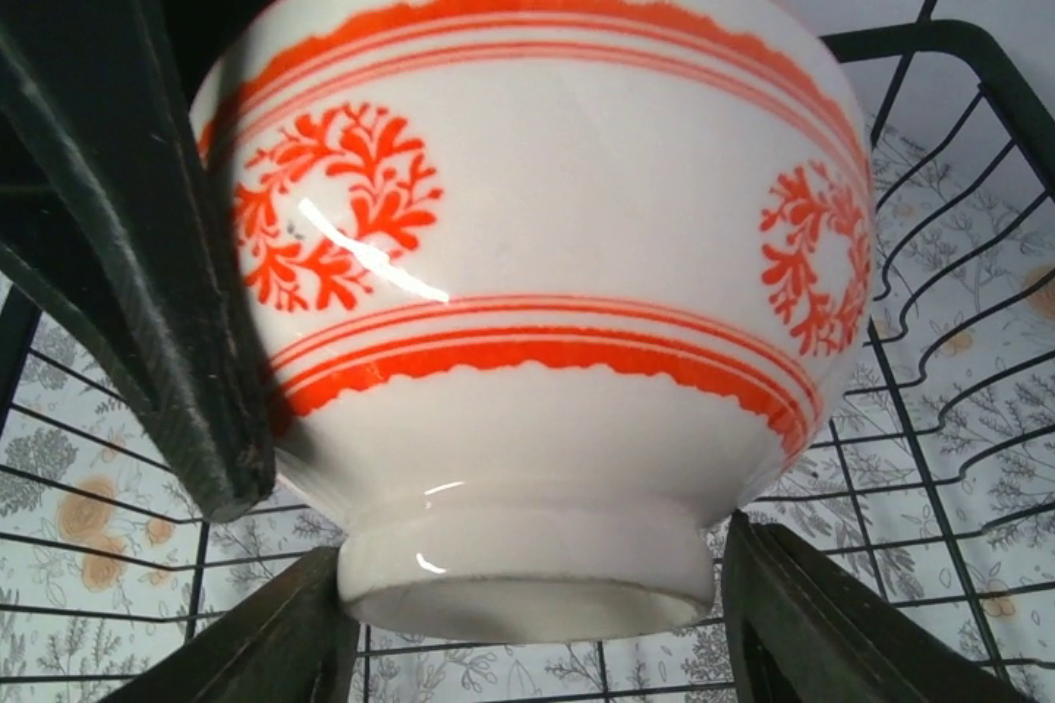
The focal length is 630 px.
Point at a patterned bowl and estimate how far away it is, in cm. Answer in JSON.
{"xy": [544, 293], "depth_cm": 6.5}
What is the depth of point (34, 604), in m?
0.377
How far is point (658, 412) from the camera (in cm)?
7.1
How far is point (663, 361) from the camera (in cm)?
6.9
